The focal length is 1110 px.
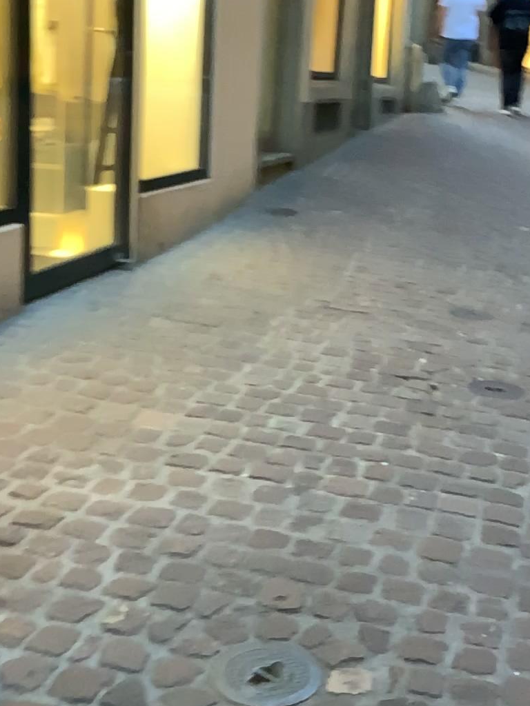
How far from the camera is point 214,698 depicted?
207cm

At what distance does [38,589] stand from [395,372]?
1.70m

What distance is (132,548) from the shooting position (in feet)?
8.41

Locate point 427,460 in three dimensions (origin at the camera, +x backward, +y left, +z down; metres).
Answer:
(-3.10, -0.45, 0.30)

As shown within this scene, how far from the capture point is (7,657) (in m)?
2.16

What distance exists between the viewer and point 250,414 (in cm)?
335

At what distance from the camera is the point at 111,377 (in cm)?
355

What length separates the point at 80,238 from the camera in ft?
15.4

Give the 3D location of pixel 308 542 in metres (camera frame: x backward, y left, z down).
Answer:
(-2.62, -0.10, 0.44)

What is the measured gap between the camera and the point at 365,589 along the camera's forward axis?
95.8 inches

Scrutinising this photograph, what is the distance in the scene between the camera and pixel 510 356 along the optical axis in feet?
13.1

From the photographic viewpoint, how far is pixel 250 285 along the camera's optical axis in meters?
4.72

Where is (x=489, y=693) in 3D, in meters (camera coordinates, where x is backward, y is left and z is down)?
(-2.10, -0.42, 0.63)
